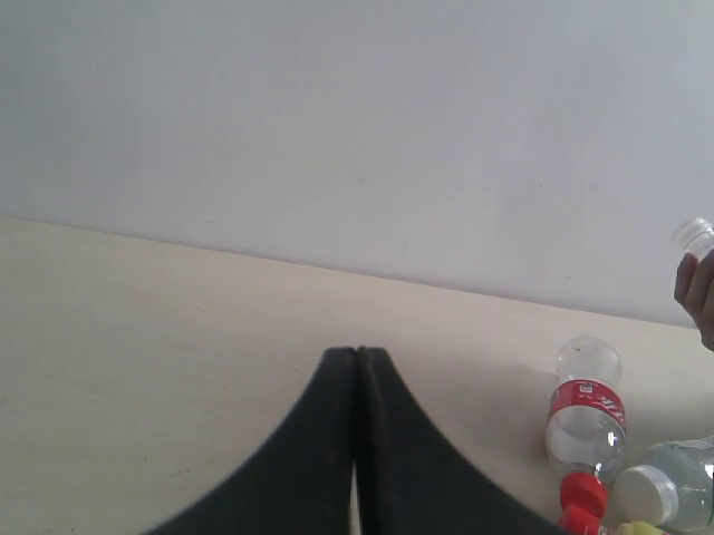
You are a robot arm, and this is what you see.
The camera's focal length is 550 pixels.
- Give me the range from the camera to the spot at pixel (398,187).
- ~66.9 cm
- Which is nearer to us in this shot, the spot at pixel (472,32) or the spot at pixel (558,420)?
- The spot at pixel (558,420)
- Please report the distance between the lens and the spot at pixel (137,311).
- ~53.0 cm
